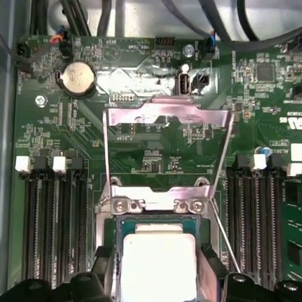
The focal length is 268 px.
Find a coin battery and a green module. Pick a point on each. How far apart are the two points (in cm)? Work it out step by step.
Coin battery: pixel (78, 78), depth: about 16.6 cm
Green module: pixel (300, 231), depth: about 14.7 cm
Gap in the image plane: about 15.6 cm
Depth gap = 16.6 - 14.7 = 1.9 cm
Straight-line distance = sqrt(gap in the image plane^2 + depth gap^2) = sqrt(15.6^2 + 1.9^2) = 15.7 cm
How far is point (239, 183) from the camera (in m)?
0.167
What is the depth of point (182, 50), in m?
0.176
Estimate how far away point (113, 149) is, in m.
0.168
